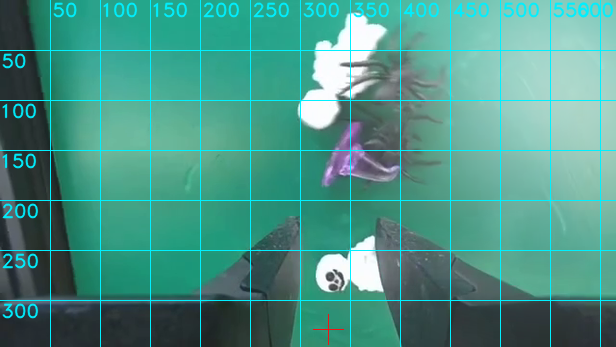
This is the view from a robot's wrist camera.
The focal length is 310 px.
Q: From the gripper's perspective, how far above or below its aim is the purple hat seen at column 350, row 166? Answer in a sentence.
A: On the wrist cam picture, the purple hat seen at column 350, row 166 is away from where the fingers aim, vertically, by 2 centimeters up.
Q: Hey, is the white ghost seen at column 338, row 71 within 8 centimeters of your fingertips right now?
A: yep
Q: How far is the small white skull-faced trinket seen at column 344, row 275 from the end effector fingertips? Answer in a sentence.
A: Right now, the small white skull-faced trinket seen at column 344, row 275 is 3 centimeters from the gripper tips.
